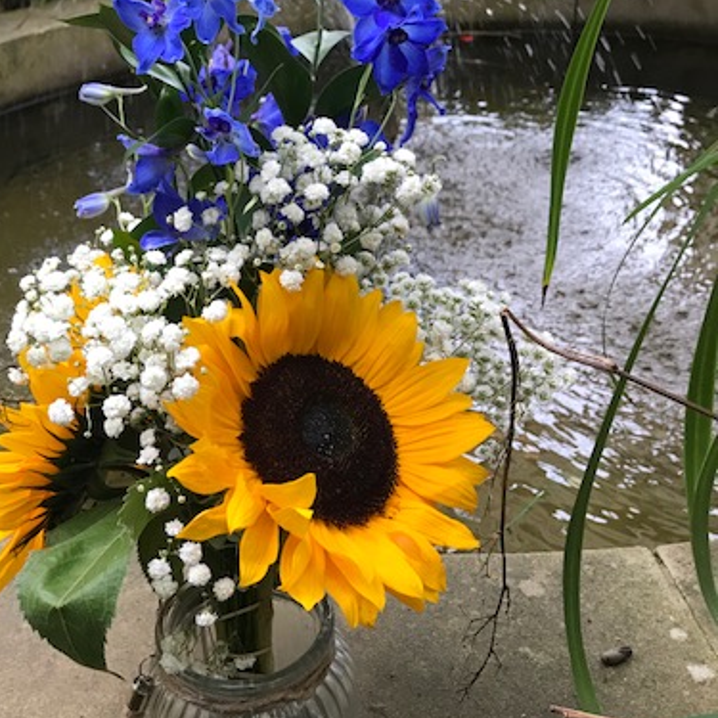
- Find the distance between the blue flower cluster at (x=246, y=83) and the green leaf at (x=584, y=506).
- About 250 millimeters
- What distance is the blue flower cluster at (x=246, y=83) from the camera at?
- About 658 millimeters
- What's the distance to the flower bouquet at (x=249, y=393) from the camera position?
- About 651 millimeters
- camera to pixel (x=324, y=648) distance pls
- About 717 millimeters
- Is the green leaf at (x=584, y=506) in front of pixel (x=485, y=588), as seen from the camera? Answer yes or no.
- Yes
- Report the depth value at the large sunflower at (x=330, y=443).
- About 651 millimeters
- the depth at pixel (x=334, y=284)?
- About 657 millimeters
